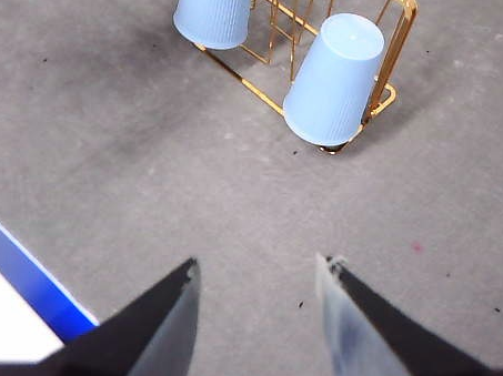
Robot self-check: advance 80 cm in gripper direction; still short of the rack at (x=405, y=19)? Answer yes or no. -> no
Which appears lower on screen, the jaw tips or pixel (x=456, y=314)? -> pixel (x=456, y=314)
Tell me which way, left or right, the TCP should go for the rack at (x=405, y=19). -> right
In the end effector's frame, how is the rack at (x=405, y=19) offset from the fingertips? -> right by 11.8 cm; up by 4.0 cm; forward by 33.0 cm
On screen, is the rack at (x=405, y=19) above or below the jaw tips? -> above
